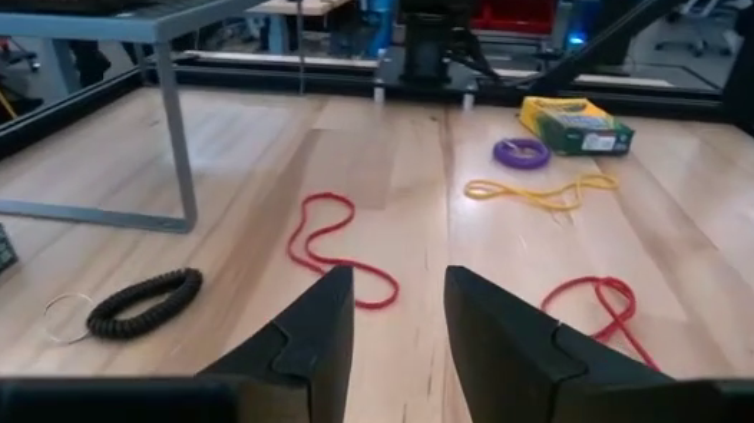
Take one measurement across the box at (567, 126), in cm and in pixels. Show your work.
Real size ≈ 10.2 cm
Edge pixels: (523, 124), (630, 129)
Size in the image = √((630 − 523)² + (129 − 124)²) = 107 px
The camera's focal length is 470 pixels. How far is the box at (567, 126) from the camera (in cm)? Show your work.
Distance from the camera = focal length × real size / size in the image = 470 × 10.2 / 107 = 44.8 cm
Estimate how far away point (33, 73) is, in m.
2.830
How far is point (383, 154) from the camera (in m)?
0.433
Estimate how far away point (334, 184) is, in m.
0.380
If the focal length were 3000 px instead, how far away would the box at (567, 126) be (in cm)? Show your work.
Distance from the camera = focal length × real size / size in the image = 3000 × 10.2 / 107 = 286.0 cm
